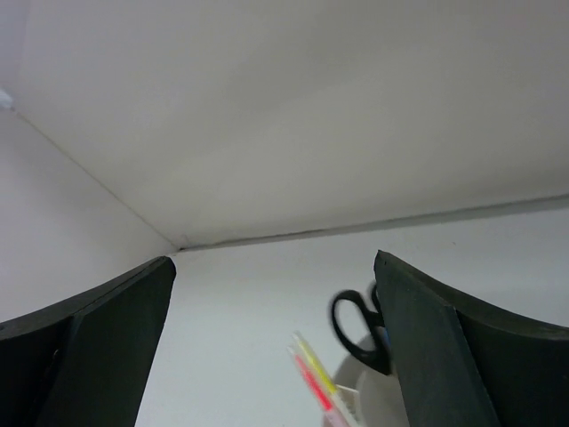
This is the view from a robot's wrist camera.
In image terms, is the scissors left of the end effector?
Nope

